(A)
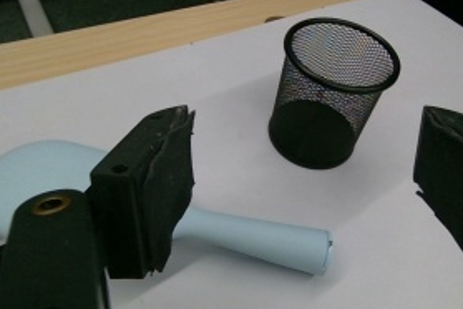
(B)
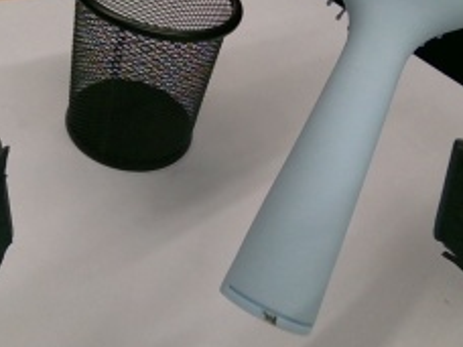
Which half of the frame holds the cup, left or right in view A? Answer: right
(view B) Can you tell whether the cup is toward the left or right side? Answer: left
